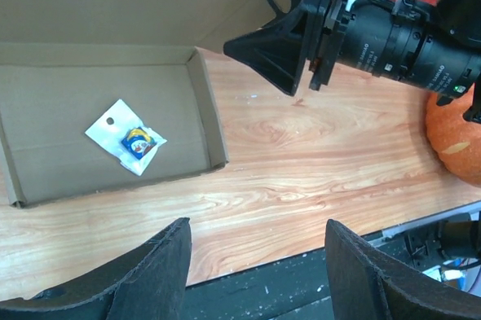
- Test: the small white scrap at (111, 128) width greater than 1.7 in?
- Yes.
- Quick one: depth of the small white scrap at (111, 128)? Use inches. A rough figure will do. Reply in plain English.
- Seen from the camera, the small white scrap at (111, 128) lies at a depth of 14 in.
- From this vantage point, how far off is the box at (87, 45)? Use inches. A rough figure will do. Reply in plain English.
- The distance between the lens and the box at (87, 45) is 12 in.
